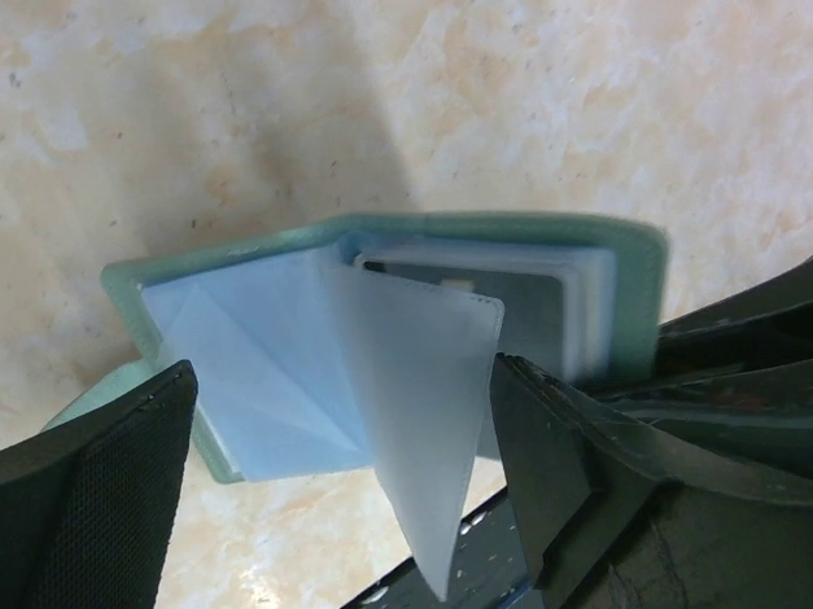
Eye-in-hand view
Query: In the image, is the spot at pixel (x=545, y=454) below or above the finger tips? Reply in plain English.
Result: The spot at pixel (x=545, y=454) appears below the finger tips in the image.
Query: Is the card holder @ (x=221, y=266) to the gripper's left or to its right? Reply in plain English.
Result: From the hand's current position, the card holder @ (x=221, y=266) is to the left.
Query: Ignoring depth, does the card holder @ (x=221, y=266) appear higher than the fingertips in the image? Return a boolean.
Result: True.
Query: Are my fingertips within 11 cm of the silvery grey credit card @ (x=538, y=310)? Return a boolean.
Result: True
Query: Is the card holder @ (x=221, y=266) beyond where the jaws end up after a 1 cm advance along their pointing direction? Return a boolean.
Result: True
